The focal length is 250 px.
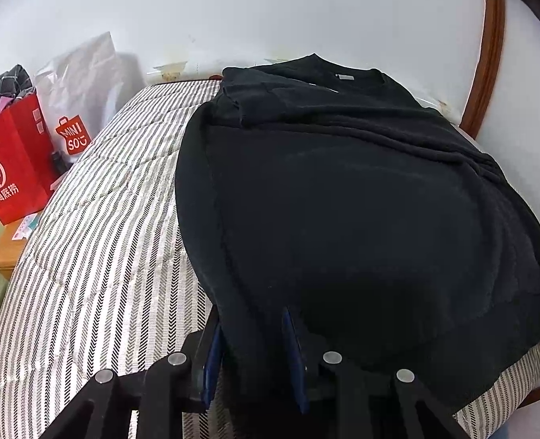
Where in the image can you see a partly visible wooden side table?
(6,253)

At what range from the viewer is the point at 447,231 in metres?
0.16

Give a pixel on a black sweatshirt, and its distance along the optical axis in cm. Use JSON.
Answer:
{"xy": [338, 213], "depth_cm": 16.0}

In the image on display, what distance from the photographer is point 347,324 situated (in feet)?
0.36

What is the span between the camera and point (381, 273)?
0.13 meters

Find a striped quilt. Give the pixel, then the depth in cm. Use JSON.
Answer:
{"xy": [100, 253], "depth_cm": 13.4}

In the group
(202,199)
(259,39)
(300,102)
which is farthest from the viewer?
(259,39)

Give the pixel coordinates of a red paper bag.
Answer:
[12, 161]

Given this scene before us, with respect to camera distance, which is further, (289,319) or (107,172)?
(107,172)

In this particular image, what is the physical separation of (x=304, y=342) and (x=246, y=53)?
576mm

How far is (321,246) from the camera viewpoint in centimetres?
14.1

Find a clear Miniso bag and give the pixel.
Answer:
(80, 90)

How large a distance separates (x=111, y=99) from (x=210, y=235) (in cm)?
48.8

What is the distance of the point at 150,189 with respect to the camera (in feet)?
0.61

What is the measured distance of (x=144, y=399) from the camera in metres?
0.05

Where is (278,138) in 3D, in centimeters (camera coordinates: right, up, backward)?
(0.9, 8.0, -23.3)

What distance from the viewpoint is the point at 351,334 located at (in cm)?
10.8

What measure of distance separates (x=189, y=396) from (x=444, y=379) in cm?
13.4

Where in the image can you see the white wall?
(259, 14)

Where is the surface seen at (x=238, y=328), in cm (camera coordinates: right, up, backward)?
(-1.4, -4.8, -10.0)

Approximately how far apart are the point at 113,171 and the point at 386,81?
559 millimetres

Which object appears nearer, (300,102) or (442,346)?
(442,346)

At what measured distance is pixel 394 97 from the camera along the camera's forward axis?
1.540 feet
